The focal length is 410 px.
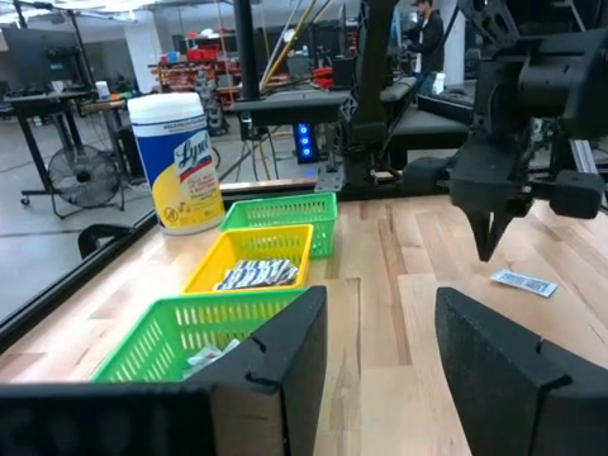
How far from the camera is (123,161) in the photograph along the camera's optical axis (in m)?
3.793

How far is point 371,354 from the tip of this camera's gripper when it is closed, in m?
0.304

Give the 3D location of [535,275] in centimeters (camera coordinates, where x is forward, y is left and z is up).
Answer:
(47.9, -28.6, -5.9)

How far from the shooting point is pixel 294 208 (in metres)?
0.666

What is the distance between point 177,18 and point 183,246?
14.284 feet

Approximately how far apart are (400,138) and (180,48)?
3992mm

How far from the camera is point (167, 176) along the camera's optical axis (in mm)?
704

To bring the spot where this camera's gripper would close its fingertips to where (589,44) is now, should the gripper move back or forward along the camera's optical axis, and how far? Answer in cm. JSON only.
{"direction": "forward", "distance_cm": 16.5}

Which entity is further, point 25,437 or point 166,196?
point 166,196

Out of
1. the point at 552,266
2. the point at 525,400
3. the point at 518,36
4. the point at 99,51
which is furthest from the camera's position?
the point at 99,51

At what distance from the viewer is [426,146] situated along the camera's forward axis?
1069mm

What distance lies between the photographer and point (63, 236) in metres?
3.199

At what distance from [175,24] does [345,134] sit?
14.116 ft

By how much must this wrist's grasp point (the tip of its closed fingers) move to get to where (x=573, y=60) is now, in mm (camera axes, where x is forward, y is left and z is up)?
(177, -178, 145)

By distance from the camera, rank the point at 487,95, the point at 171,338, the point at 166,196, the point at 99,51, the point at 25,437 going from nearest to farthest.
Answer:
the point at 25,437 < the point at 487,95 < the point at 171,338 < the point at 166,196 < the point at 99,51

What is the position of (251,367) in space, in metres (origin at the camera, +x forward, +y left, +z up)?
(0.064, 0.008, -0.022)

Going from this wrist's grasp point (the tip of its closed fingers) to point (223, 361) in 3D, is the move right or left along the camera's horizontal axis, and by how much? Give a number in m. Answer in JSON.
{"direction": "left", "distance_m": 0.034}

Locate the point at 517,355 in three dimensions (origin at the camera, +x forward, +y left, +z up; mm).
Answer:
(65, -36, -21)

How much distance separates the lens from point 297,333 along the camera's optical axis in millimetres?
77

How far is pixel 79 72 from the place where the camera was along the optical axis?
12.152 feet

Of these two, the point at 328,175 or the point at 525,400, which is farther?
the point at 328,175

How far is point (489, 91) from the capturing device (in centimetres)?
34.4

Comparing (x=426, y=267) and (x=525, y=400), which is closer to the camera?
(x=525, y=400)

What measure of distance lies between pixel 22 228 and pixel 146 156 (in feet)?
11.119

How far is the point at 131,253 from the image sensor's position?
693 millimetres

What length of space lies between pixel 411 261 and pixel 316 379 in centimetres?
48.3

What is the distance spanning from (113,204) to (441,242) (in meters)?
3.608
